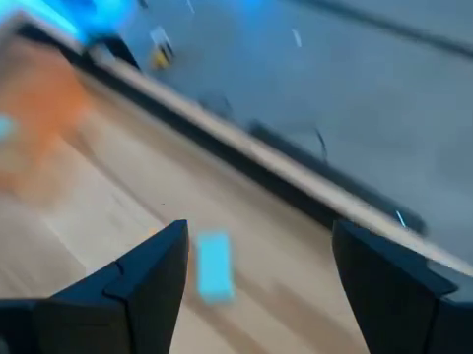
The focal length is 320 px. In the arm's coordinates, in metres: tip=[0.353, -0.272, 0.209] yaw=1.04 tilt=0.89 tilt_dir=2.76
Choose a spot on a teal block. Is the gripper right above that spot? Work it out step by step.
Teal block: at (213, 264)
Where the gripper would land: (287, 312)
Error right in the image ≈ -0.067 m
Error up in the image ≈ 0.043 m
Image right, in the arm's axes = (cos(yaw), sin(yaw)) = (cos(1.04), sin(1.04)) = (0.506, 0.862)
Image up, in the arm's axes = (-sin(yaw), cos(yaw)) = (-0.862, 0.506)
Move = error right × image right + error up × image up = -0.067 × (0.506, 0.862) + 0.043 × (-0.862, 0.506) = (-0.071, -0.036) m
New position = tip + move = (0.353, -0.272) + (-0.071, -0.036) = (0.282, -0.308) m
Distance to move = √((-0.071)² + (-0.036)²) = 0.080 m
Lined up (within 0.02 m)? 0.080 ≥ 0.02, so no
